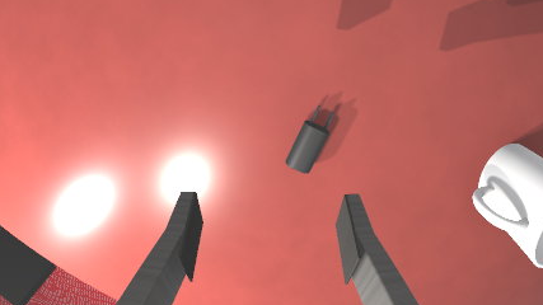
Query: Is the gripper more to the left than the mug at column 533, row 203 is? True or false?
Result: True.
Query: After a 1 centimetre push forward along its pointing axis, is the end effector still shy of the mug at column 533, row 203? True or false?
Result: True.
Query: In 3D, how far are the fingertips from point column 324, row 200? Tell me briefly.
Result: Approximately 15.0 centimetres.
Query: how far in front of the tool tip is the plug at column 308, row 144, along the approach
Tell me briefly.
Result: Still 10.1 centimetres.
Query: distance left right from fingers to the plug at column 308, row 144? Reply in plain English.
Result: 3.1 centimetres to the right to line up with the plug at column 308, row 144.
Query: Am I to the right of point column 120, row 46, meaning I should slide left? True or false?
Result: True.
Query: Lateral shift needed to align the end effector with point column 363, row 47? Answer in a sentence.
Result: I'd say 7.5 centimetres to the right.
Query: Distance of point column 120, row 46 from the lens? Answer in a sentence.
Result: That's 22.6 centimetres.
